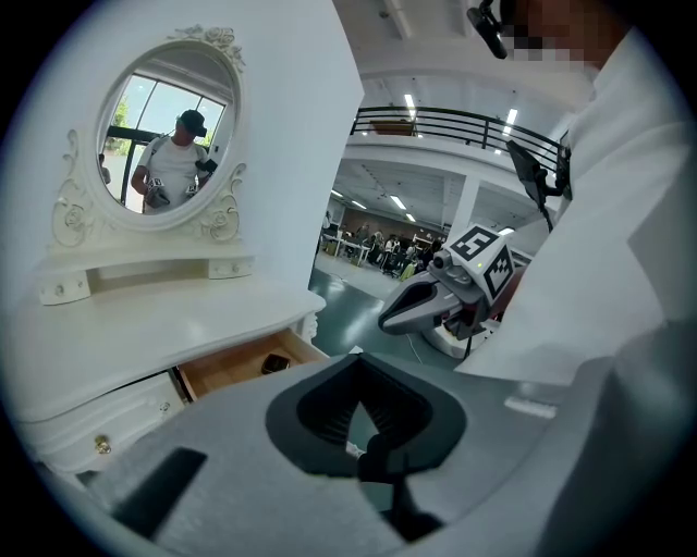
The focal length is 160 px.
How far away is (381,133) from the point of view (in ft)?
8.631

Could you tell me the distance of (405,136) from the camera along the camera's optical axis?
7.182 feet

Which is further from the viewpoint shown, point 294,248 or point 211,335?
point 294,248

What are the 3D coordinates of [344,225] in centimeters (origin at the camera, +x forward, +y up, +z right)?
(513.0, 169.1, -20.7)

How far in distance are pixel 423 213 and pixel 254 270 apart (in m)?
4.765

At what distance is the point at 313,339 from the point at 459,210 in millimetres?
2610

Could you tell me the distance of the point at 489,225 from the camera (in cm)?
328.2

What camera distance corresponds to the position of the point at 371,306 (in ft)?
8.968

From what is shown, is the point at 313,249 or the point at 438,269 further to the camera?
the point at 313,249

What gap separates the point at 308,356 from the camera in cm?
45.1

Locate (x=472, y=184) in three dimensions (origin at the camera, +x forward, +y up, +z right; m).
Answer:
(1.889, 1.375, 1.765)

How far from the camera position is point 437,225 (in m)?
4.350

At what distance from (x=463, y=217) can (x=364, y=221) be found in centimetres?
319.7

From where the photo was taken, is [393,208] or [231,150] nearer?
[231,150]

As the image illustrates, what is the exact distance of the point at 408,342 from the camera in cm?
192.1

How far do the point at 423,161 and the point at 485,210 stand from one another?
6.381ft

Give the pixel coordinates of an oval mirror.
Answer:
[163, 130]

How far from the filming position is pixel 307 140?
0.711m
